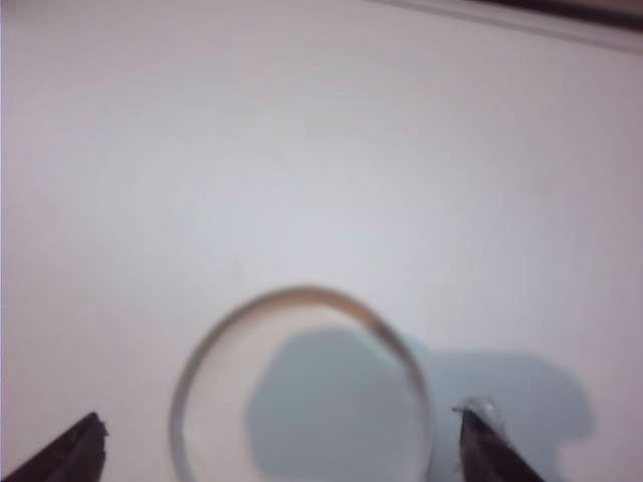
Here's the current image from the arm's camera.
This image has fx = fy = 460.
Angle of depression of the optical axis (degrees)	62
